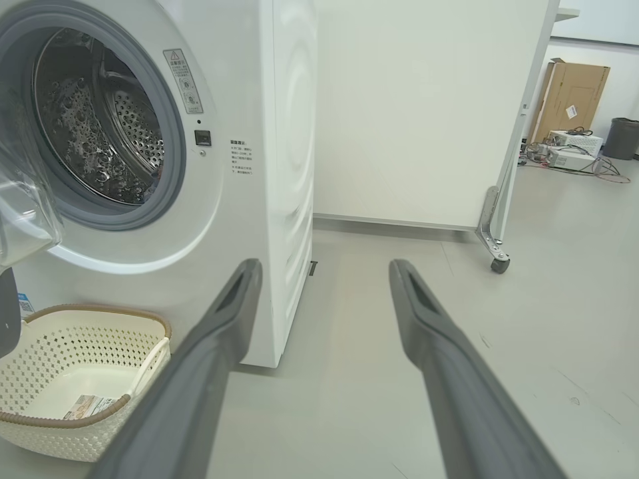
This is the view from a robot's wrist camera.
Operator: I'd like the distance from the camera to the spot at 632,26.
Robot: 298.5 centimeters
Operator: Do you have the machine in sight? Reply YES or NO.
Robot: YES
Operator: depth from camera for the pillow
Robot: I don't see the pillow anywhere in the frame.
Operator: Where in the image do you see a cream basket, and how far from the camera (in centimeters)?
Robot: 66,380, 60.6 centimeters
Operator: Locate the dark bin with one point.
Robot: 625,136
